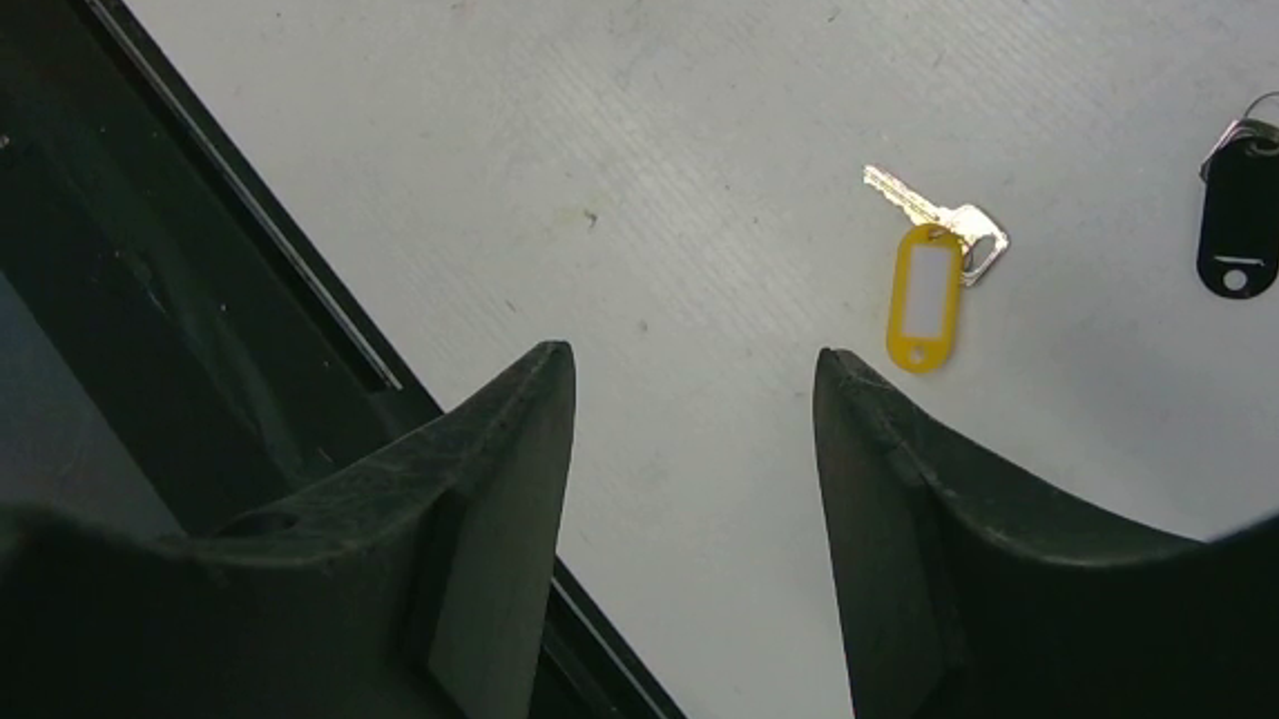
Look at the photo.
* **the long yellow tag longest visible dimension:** 1.9 inches.
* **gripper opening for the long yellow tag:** 0.8 inches.
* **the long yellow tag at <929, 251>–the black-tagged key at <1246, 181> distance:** 3.7 inches.
